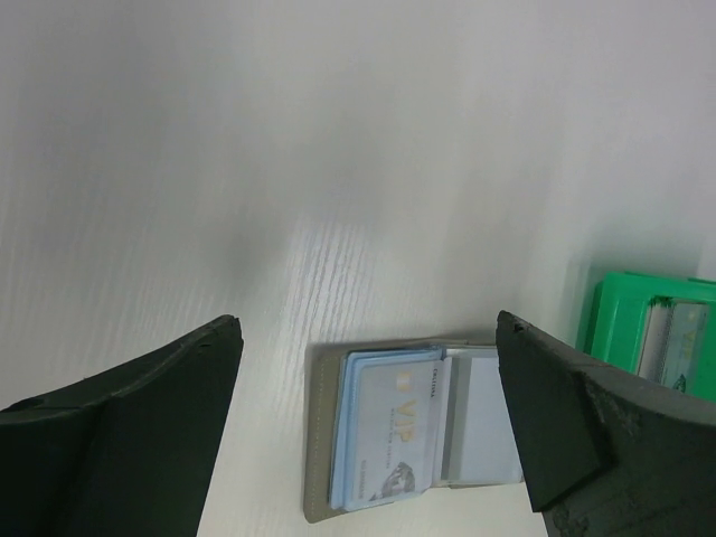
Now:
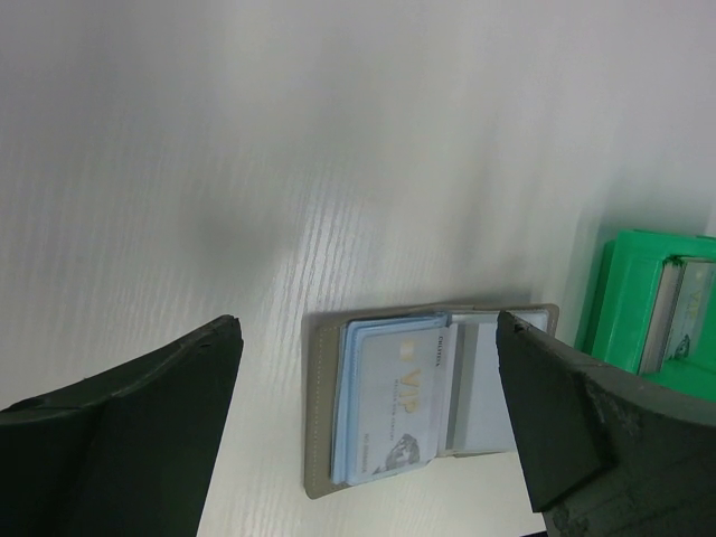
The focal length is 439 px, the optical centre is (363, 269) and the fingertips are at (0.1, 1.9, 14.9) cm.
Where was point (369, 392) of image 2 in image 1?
[366, 420]
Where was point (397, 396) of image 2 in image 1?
[394, 425]
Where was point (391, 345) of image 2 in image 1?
[388, 375]
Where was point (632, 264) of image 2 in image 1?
[620, 304]
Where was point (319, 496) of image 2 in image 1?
[317, 520]
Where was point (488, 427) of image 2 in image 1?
[483, 458]
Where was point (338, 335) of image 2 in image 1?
[338, 364]
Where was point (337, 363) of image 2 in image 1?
[337, 391]
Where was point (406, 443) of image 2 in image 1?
[402, 471]
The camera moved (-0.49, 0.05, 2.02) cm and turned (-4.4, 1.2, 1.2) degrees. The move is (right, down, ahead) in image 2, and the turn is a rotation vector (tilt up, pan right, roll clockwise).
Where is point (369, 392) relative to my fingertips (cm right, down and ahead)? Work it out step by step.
In image 1: (366, 420)
Lens distortion: small
Corrected for the turn = (366, 420) rotated by (4.4, -1.2, -1.2) degrees = (360, 383)
Parallax in x = 360 - 369 = -9 px, too small to triangulate
Estimated depth ~ 23.6 cm
Right of the camera = (x - centre x) * depth / focal length = (369 - 363) * 23.6 / 439 = 0.3 cm
Down from the camera = (y - centre y) * depth / focal length = (392 - 269) * 23.6 / 439 = 6.6 cm
From the fingertips = (right, down, depth) - fingertips = (0.3, 6.6, 23.6) - (0.1, 1.9, 14.9) = (0.2, 4.7, 8.7) cm
Between the fingers? no
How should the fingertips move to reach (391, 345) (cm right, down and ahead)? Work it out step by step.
In image 1: (388, 375)
Lens distortion: small
Corrected for the turn = (388, 375) rotated by (4.4, -1.2, -1.2) degrees = (380, 339)
Parallax in x = 380 - 391 = -11 px
Pixels from centre = 380 - 363 = 17 px
Depth = (focal length * move right - pixels from centre * move ahead) / parallax = (439 * (-0.49) - 17 * 2.02) / (-11) = (-215.11 - 34.34) / (-11) = -249.45 / (-11) = 22.7 cm
Right of the camera = (x - centre x) * depth / focal length = (391 - 363) * 22.7 / 439 = 1.4 cm
Down from the camera = (y - centre y) * depth / focal length = (345 - 269) * 22.7 / 439 = 3.9 cm
From the fingertips = (right, down, depth) - fingertips = (1.4, 3.9, 22.7) - (0.1, 1.9, 14.9) = (1.3, 2.0, 7.8) cm
Between the fingers? no
